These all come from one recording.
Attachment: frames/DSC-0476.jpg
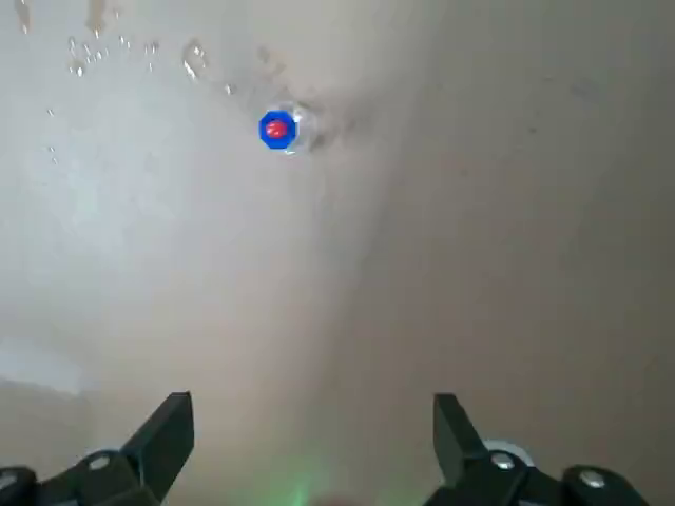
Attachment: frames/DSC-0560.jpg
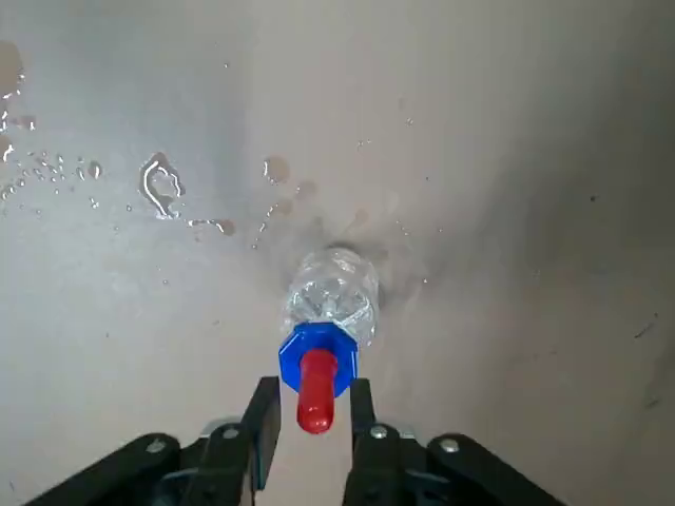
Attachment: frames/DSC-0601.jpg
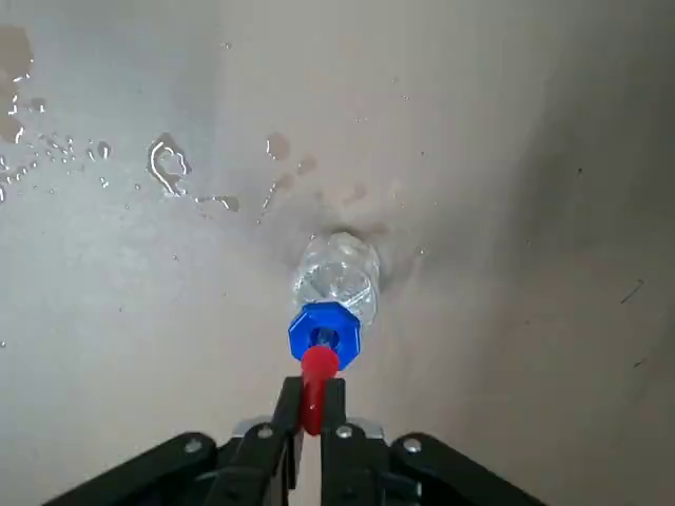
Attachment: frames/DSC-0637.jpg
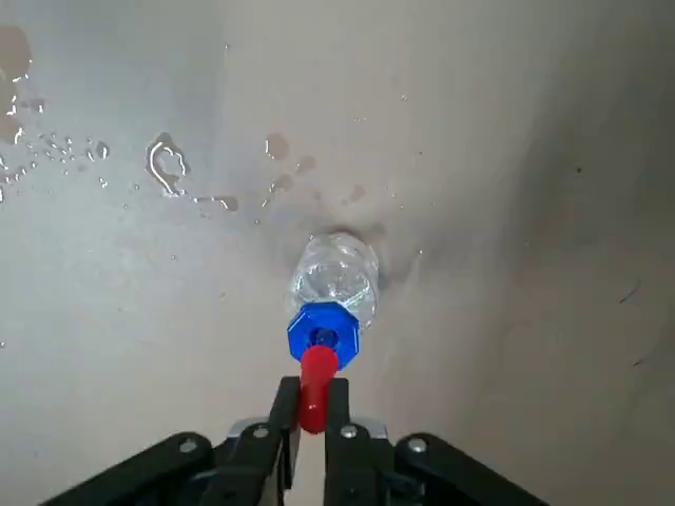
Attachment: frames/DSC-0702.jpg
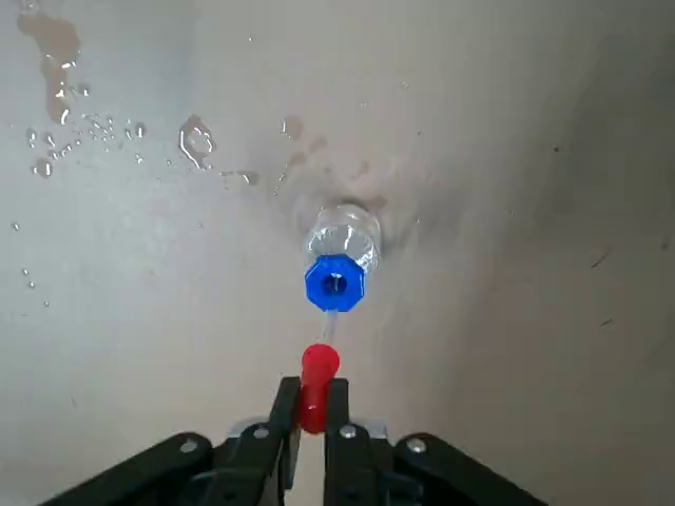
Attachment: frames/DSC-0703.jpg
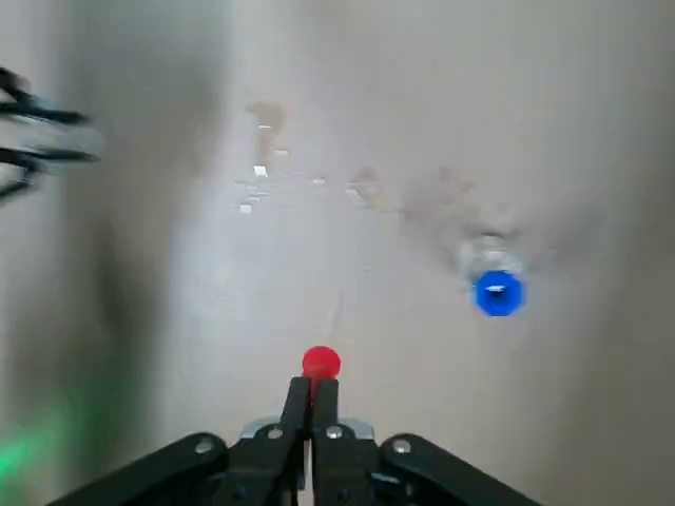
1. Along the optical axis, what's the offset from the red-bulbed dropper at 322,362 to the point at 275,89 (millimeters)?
259 mm
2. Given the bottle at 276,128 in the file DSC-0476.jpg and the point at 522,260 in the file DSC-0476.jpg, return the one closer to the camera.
The bottle at 276,128 in the file DSC-0476.jpg
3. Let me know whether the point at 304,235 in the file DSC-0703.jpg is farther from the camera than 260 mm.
Yes
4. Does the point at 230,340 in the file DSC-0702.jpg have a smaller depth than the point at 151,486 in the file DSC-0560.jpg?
No
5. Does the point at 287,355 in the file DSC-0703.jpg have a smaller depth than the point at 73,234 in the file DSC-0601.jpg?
No
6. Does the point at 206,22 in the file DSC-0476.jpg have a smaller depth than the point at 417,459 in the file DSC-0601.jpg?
No
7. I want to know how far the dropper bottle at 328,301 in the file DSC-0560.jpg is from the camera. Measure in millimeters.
223 mm
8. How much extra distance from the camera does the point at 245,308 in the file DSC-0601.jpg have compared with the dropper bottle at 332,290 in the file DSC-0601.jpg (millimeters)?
82 mm
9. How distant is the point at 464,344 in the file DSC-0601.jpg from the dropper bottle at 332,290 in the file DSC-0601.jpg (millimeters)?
134 mm
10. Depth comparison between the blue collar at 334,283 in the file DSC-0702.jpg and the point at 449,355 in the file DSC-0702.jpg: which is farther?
The point at 449,355 in the file DSC-0702.jpg
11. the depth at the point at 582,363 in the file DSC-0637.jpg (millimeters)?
309 mm
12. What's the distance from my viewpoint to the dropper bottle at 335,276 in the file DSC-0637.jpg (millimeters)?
239 mm
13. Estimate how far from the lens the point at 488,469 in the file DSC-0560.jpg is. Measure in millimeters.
92 mm
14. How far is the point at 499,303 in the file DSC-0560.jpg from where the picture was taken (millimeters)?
278 mm
